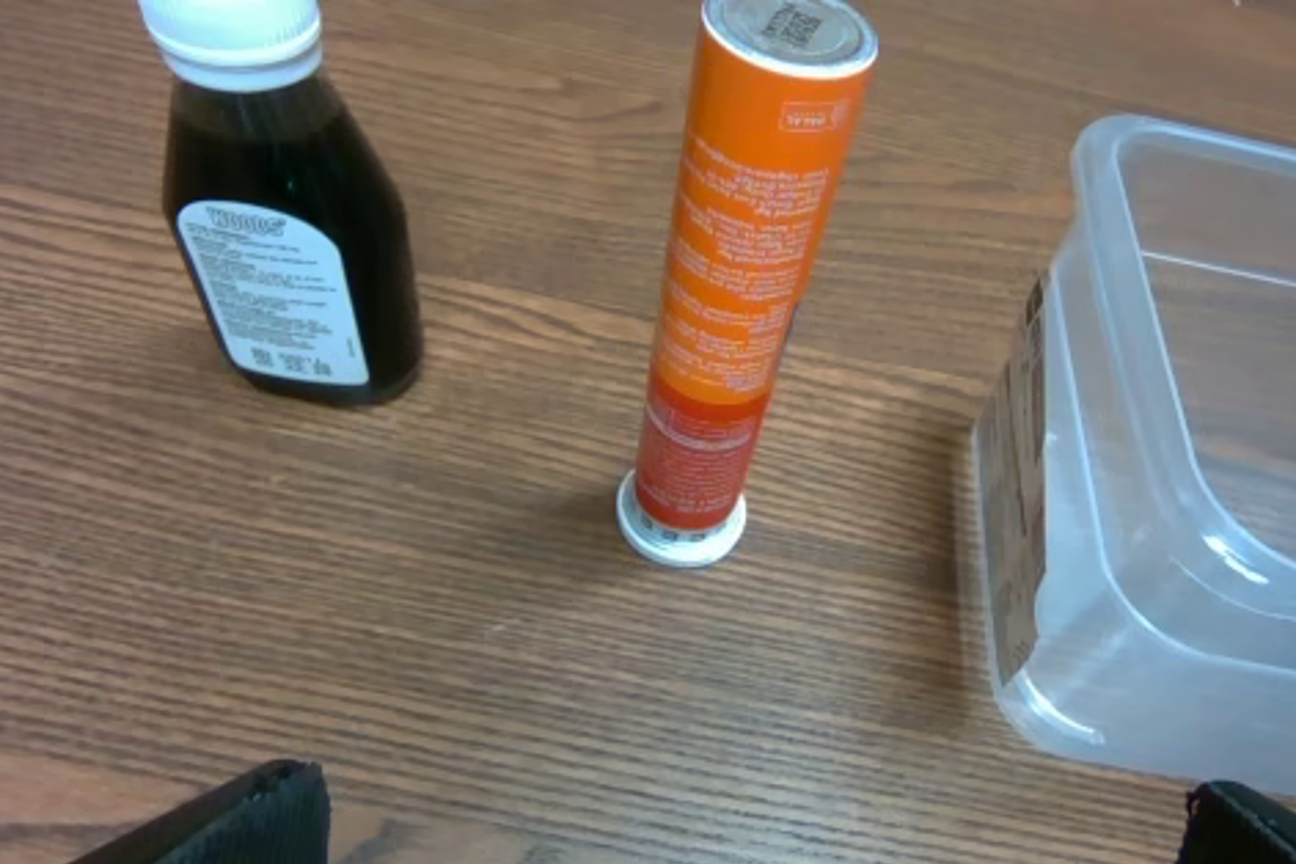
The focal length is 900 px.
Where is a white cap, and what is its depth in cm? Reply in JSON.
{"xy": [238, 42], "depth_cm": 16.3}
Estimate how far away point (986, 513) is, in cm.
25.2
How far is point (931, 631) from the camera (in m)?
0.238
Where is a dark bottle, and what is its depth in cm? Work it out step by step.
Pixel: (282, 202)
Opposite edges: (167, 214), (391, 184)
Size in pixels = sqrt((391 - 167)**2 + (214 - 184)**2) = 226 px
Real size ~ 4.7 cm
Distance from the camera = focal length * real size / size in pixels = 900 * 4.7 / 226 = 18.7 cm
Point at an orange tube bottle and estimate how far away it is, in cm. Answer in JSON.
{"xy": [788, 50], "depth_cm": 12.9}
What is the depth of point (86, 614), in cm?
19.9
